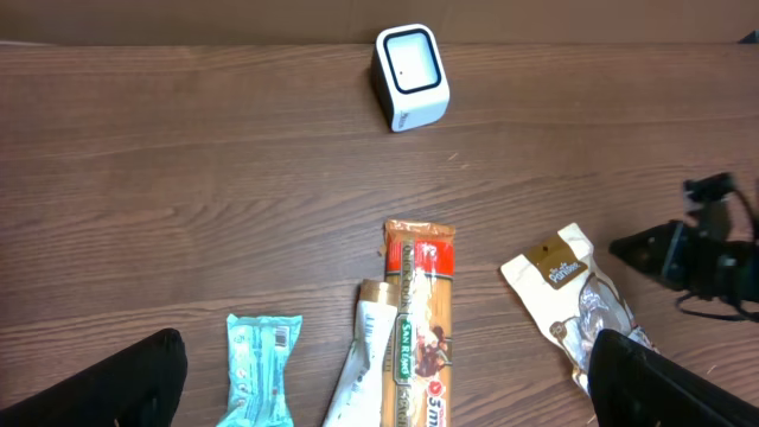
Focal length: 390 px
Prompt: how wide the white cube-shaped scanner is, in mm? Tell me briefly.
Response: It measures about 101mm.

Prompt: What is the depth value of the white cube-shaped scanner, in mm? Tell me briefly.
Response: Its depth is about 531mm.

